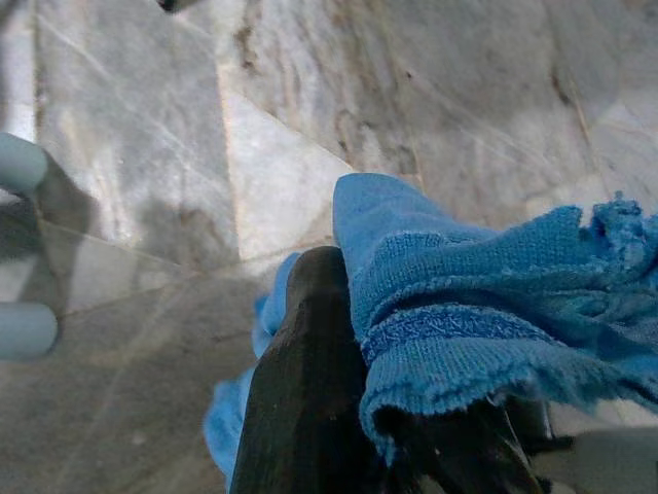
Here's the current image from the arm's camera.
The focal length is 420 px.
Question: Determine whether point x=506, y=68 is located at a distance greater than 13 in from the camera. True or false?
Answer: true

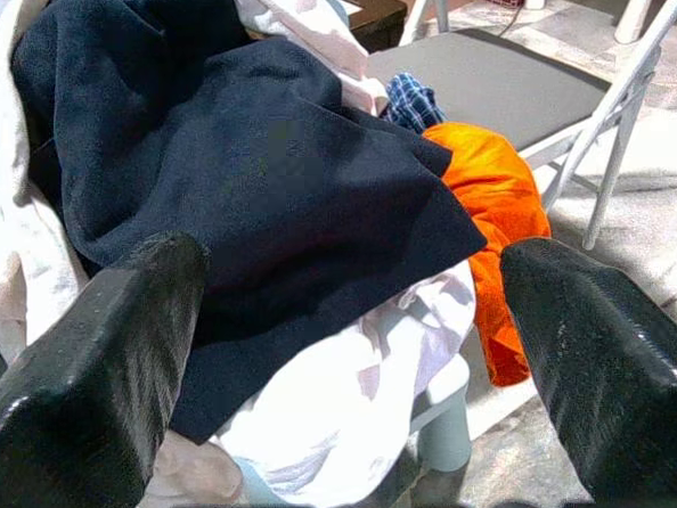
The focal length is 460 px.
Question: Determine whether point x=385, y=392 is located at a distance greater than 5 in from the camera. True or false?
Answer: true

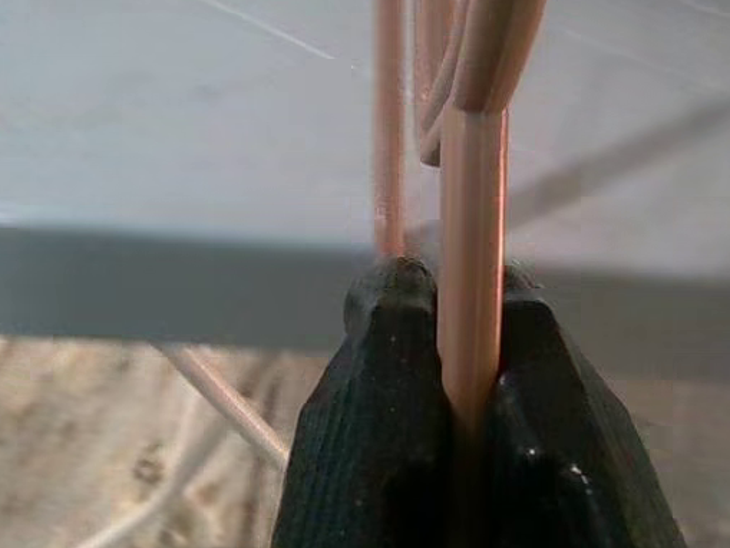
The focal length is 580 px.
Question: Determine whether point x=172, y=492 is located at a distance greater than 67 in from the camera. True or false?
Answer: false

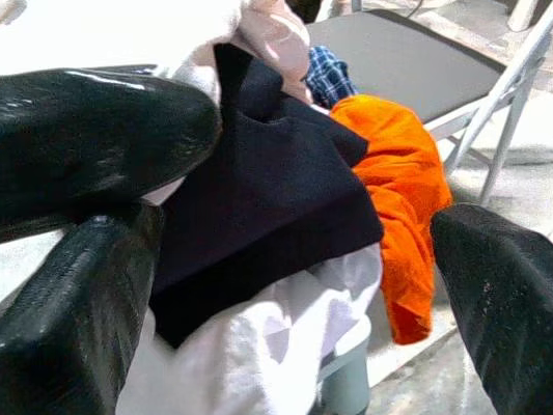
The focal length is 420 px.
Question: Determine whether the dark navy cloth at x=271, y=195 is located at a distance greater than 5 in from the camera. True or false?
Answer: true

